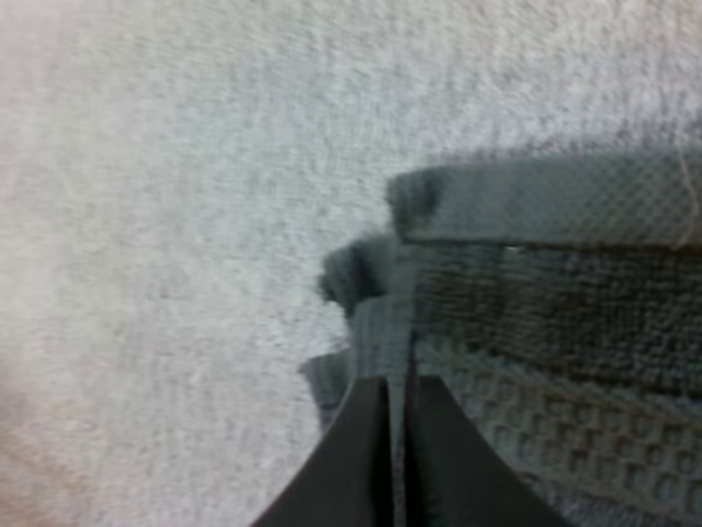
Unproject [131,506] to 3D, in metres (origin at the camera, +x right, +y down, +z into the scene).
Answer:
(-0.093, 0.095, 0.276)

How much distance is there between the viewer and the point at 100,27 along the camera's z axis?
0.262 meters

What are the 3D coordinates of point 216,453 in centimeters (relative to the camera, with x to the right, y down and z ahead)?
(-5.2, 6.5, 24.4)

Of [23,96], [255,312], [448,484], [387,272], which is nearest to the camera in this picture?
[448,484]

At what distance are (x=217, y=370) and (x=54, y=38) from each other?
158 mm

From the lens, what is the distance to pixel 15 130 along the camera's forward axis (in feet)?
0.992

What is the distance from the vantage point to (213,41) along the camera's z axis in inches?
8.98

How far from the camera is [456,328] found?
169 millimetres

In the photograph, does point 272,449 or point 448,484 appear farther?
point 272,449

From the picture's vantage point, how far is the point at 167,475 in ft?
0.857

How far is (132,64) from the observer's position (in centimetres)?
25.3

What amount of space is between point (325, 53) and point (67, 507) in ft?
0.768

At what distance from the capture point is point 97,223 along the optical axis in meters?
0.274

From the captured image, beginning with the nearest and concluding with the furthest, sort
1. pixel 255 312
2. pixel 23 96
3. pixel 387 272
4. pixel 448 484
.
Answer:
1. pixel 448 484
2. pixel 387 272
3. pixel 255 312
4. pixel 23 96

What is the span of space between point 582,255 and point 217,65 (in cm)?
14.0

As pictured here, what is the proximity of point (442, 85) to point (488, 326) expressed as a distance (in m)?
0.067

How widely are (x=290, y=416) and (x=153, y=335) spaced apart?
72 mm

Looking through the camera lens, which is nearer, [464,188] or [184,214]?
[464,188]

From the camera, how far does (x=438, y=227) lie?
17.0cm

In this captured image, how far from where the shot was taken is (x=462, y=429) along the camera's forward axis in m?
0.091

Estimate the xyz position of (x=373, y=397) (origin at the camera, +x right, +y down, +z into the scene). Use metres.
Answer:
(0.002, 0.019, 0.104)

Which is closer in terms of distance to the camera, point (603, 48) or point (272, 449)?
point (603, 48)

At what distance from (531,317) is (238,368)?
0.376 feet
